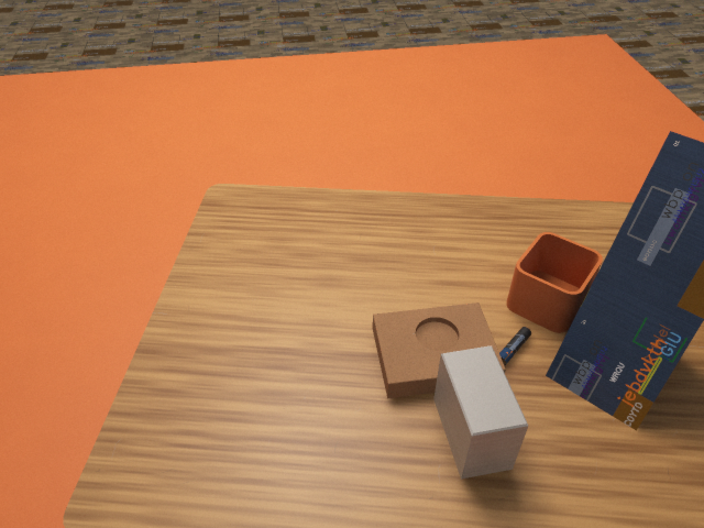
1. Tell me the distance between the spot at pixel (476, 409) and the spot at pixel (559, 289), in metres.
0.156 metres
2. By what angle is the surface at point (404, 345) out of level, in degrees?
0°
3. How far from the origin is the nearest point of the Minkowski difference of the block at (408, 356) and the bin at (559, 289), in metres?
0.034 metres
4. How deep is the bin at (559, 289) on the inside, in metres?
0.048 metres
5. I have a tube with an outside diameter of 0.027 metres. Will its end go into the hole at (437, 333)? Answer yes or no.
Yes
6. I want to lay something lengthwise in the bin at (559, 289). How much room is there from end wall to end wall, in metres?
0.062 metres
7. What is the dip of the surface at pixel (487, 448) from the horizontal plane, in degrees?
90°
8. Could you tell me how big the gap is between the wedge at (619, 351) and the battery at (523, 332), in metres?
0.030 metres
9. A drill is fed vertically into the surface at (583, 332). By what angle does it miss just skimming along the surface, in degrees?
26°
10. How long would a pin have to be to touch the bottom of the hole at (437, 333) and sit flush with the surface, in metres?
0.006 metres
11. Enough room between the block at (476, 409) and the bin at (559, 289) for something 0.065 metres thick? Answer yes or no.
Yes
